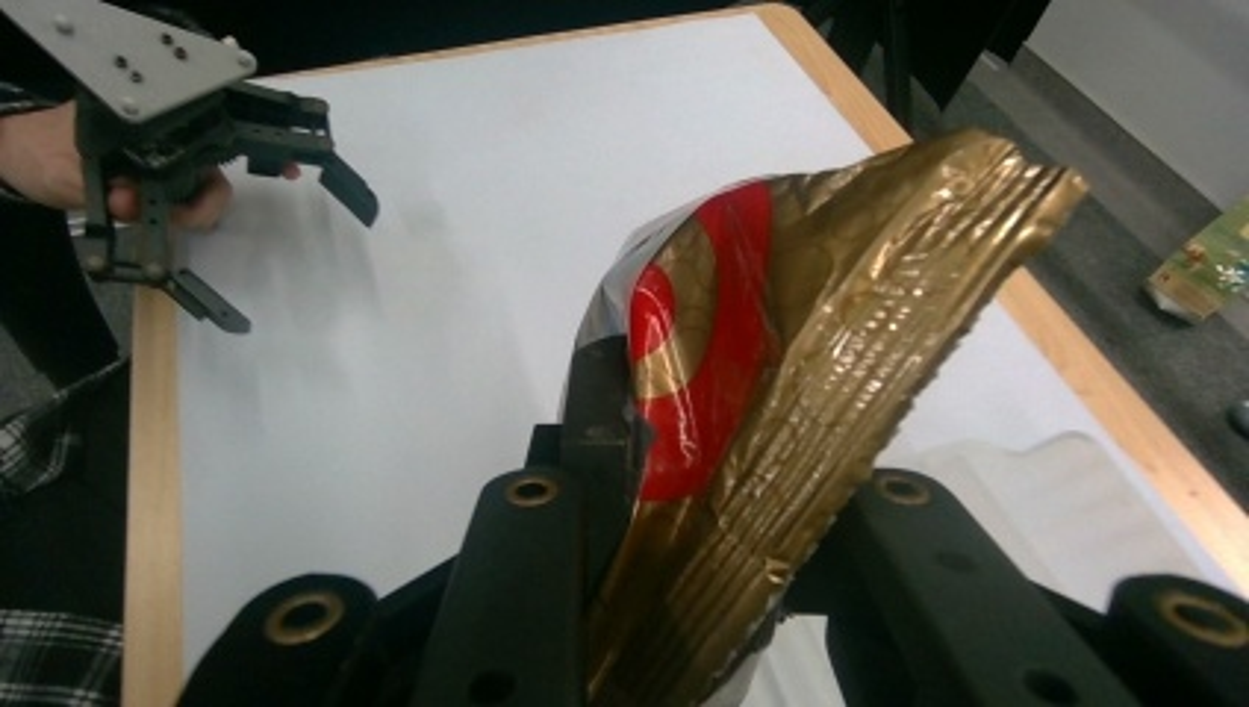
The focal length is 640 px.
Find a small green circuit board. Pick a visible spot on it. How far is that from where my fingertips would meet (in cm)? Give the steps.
Where the fingertips would meet: at (674, 390), depth: about 11.2 cm
Small green circuit board: at (1200, 266), depth: about 115.9 cm
Forward = object depth - fingertip depth = 115.9 - 11.2 = 104.7 cm
Right of the fingertips: about 104.3 cm
Down from the fingertips: about -16.4 cm
Distance = sqrt(forward^2 + right^2 + down^2) = sqrt(104.7^2 + 104.3^2 + (-16.4)^2) = 148.7 cm
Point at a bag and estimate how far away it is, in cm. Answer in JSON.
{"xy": [796, 340], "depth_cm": 7.1}
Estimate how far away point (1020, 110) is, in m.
1.522
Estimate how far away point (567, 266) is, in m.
0.420
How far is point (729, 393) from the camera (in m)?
0.076
